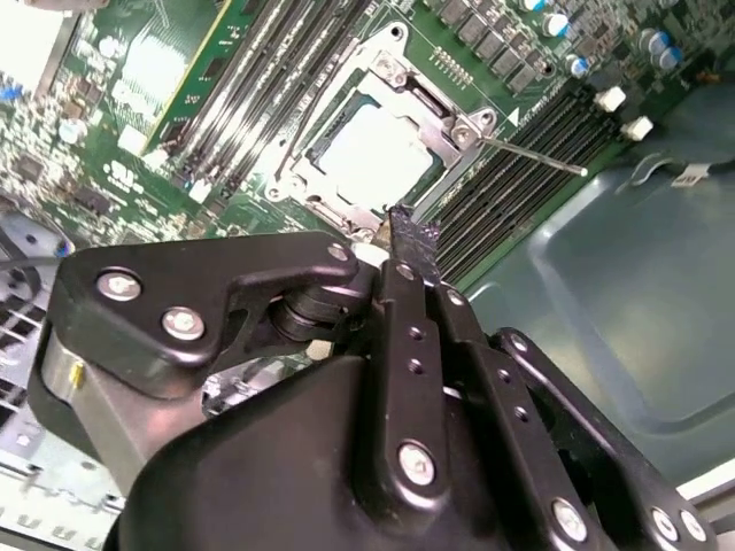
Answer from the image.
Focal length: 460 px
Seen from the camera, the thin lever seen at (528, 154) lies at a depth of 21.5 centimeters.
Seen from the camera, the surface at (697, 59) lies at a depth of 19.7 centimeters.
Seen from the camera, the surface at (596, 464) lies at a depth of 9.1 centimeters.
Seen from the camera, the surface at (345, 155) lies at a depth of 21.3 centimeters.
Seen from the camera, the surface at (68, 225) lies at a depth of 24.2 centimeters.
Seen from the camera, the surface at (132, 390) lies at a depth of 6.9 centimeters.
